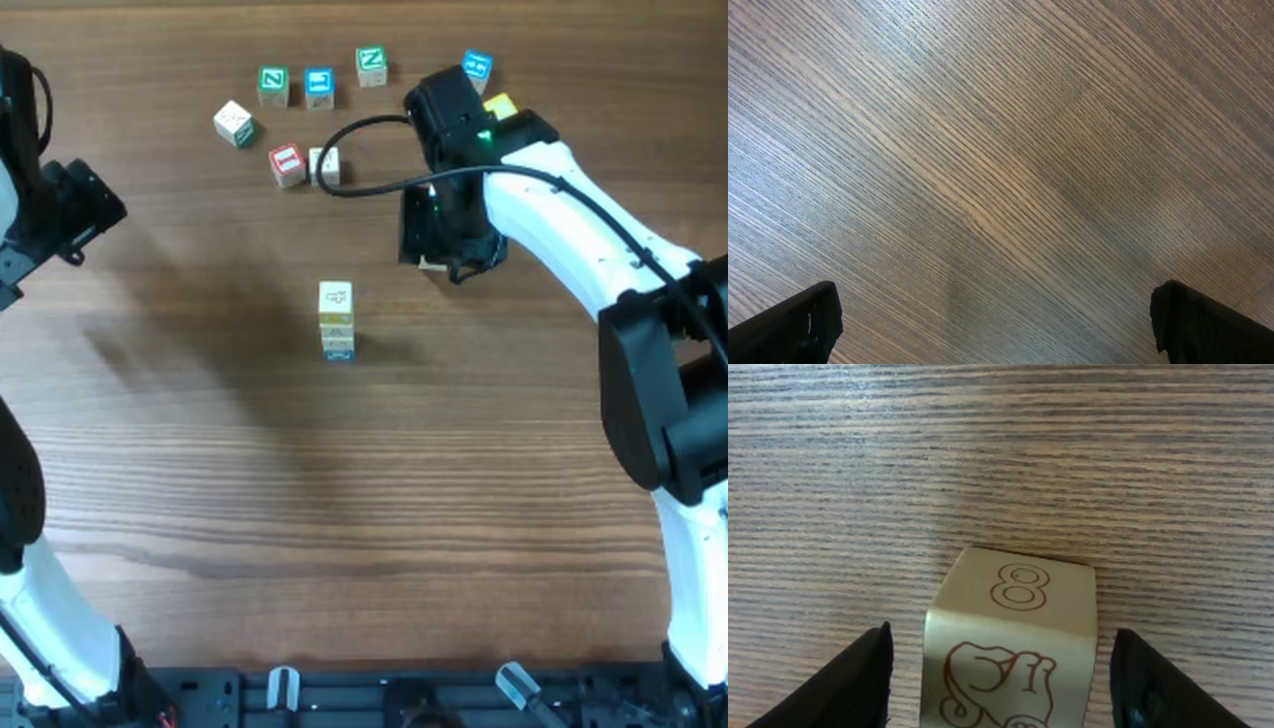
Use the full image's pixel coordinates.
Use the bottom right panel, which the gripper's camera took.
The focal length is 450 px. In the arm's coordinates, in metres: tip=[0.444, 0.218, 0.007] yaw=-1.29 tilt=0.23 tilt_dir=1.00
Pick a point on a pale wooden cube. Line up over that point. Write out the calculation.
Pale wooden cube: at (1009, 652)
Where the gripper would land: (1000, 650)
Gap right in the picture ~ 0.004 m
Gap up in the picture ~ 0.011 m
Picture right, in the arm's axes = (cos(yaw), sin(yaw)) = (cos(-1.29), sin(-1.29)) = (0.277, -0.961)
Picture up, in the arm's axes = (-sin(yaw), cos(yaw)) = (0.961, 0.277)
Move = gap right * picture right + gap up * picture up = 0.004 * (0.277, -0.961) + 0.011 * (0.961, 0.277) = (0.012, -0.001) m
Target = tip + move = (0.444, 0.218) + (0.012, -0.001) = (0.456, 0.217) m
Distance to move = sqrt(0.012**2 + (-0.001)**2) = 0.012 m
Already lined up (within 0.02 m)? 0.012 < 0.02, so yes
